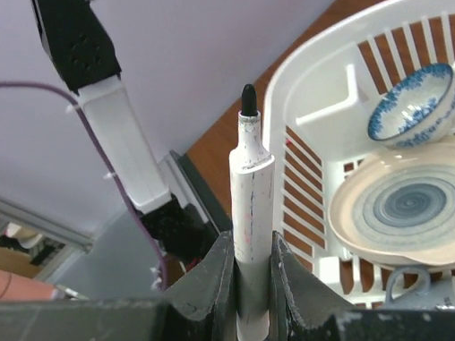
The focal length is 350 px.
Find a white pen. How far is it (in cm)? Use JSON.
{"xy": [251, 159], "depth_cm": 9.2}
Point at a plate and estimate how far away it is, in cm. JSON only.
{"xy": [422, 204], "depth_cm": 38.3}
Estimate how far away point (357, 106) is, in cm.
46.2
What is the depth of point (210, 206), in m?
0.684
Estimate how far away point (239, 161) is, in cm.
9.2
